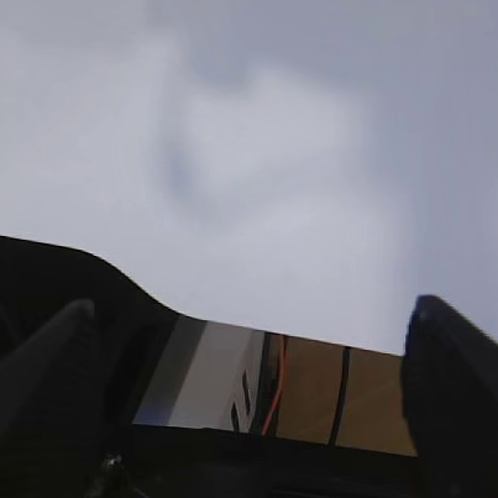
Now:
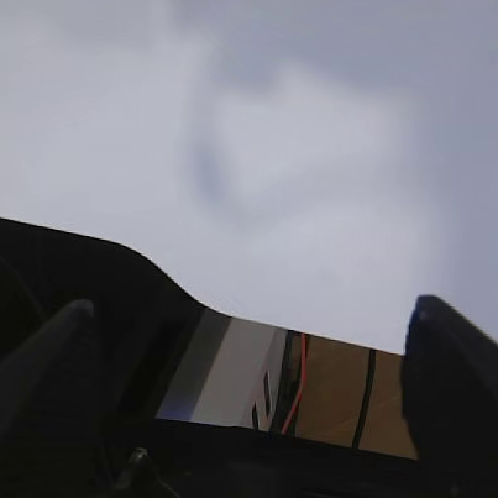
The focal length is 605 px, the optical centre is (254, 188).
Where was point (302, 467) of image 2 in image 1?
[275, 466]
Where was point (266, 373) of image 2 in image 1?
[243, 374]
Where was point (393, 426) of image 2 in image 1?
[371, 421]
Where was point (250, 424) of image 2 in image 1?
[229, 425]
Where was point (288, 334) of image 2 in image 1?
[265, 335]
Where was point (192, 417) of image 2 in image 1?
[169, 421]
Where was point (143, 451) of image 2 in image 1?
[116, 457]
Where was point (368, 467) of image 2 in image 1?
[341, 463]
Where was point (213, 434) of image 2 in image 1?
[187, 437]
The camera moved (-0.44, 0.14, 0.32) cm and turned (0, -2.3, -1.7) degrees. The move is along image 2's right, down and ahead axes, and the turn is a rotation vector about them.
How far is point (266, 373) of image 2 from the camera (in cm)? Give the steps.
Same point in image 1: (243, 374)
Lens distortion: small
Without the rotation = (243, 374) rotated by (0, 2.3, 1.7) degrees = (262, 374)
Shift in x = 262 − 266 = -4 px, too small to triangulate
Estimated depth ≈ 83.2 cm
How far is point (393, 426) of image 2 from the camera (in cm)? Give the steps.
Same point in image 1: (371, 421)
Lens distortion: small
Without the rotation = (371, 421) rotated by (0, 2.3, 1.7) degrees = (389, 427)
Shift in x = 389 − 393 = -4 px, too small to triangulate
Estimated depth ≈ 110.9 cm
